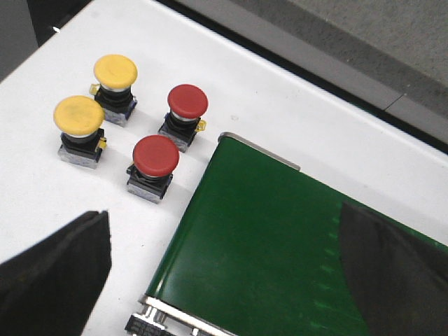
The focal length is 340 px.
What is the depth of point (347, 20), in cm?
40.3
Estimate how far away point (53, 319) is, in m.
0.073
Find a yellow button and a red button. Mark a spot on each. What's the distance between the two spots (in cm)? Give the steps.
Yellow button: pixel (115, 71), depth ~ 30.9 cm
Red button: pixel (156, 153), depth ~ 28.2 cm
Offset across the image ~ 8.4 cm
Depth offset = 30.9 - 28.2 = 2.7 cm
Straight-line distance = sqrt(offset across the image**2 + depth offset**2) = sqrt(8.4**2 + 2.7**2) = 8.8 cm
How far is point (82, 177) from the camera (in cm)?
32.9
